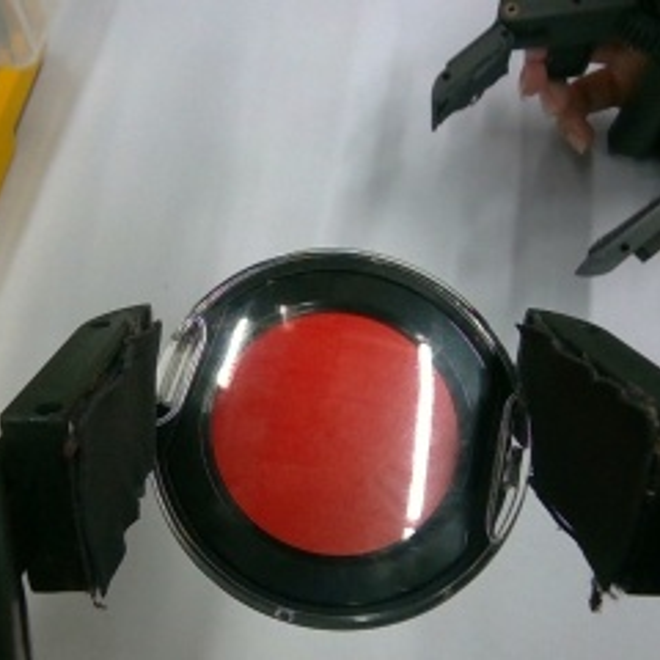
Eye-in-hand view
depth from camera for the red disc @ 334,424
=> approx. 8.5 centimetres
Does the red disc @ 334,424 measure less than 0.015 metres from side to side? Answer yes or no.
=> no
